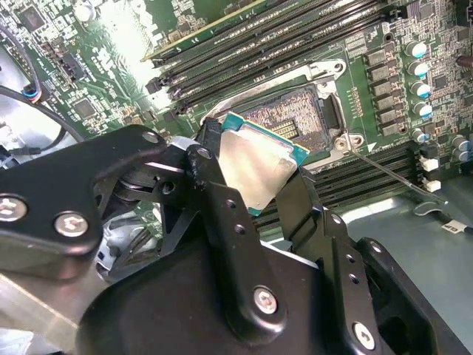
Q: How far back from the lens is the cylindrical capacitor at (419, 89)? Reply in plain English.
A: Close to 18.4 cm.
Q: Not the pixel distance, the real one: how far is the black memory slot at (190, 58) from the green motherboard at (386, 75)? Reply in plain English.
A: approx 12.3 cm
